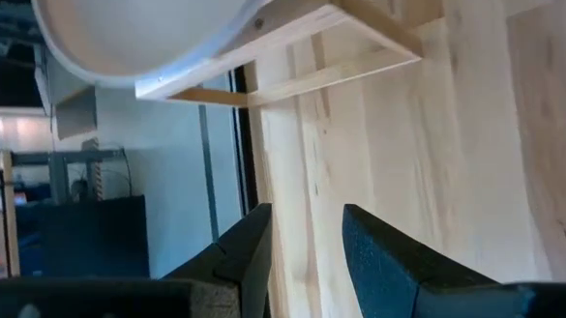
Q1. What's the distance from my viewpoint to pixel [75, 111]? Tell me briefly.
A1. About 12.3 feet.

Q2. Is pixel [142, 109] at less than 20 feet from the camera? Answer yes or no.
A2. Yes.

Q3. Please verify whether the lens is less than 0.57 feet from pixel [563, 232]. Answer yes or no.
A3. No.

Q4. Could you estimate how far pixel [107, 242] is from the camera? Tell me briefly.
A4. 8.2 feet from the camera.

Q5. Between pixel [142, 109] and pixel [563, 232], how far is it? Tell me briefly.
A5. About 9.1 feet apart.

